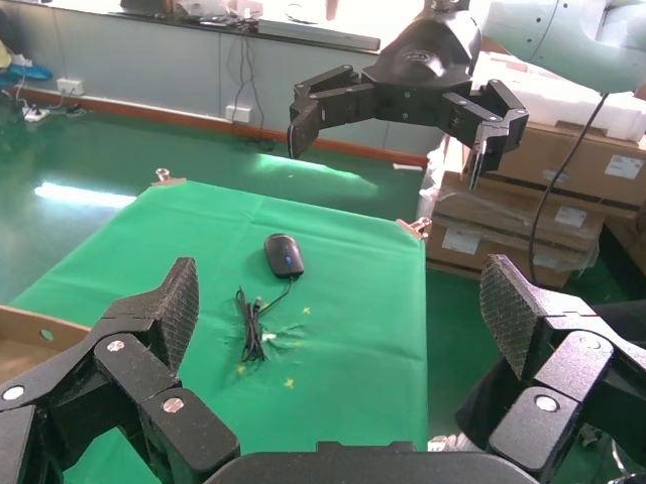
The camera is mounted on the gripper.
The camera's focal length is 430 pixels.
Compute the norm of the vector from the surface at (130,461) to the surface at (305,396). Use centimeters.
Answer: 19.9 cm
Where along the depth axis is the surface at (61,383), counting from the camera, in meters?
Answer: 0.092 m
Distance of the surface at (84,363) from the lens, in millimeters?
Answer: 100 mm
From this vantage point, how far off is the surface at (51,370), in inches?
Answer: 3.7 in
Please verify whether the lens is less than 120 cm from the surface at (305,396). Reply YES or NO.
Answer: YES
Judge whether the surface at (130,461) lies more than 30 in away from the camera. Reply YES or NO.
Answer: NO
